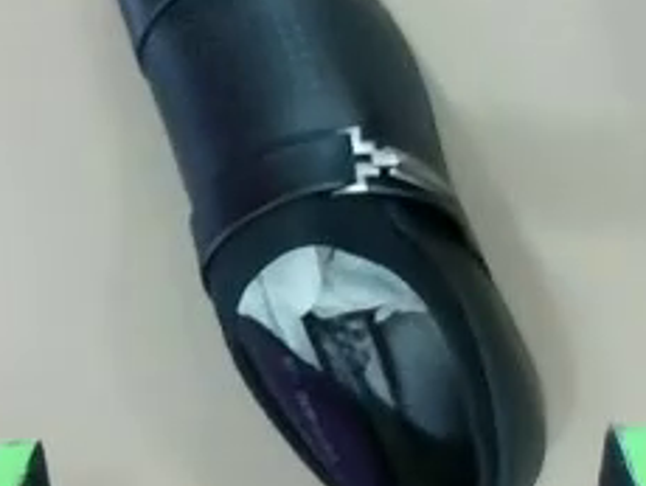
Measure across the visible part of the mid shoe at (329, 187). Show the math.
Physical span ≈ 8.7 cm
Edge pixels: (195, 238), (439, 146)
Span in the image = √((439 - 195)² + (238 - 146)²) = 261 px
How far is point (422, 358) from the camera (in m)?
0.31
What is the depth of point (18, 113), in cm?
42.7
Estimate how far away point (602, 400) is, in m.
0.37
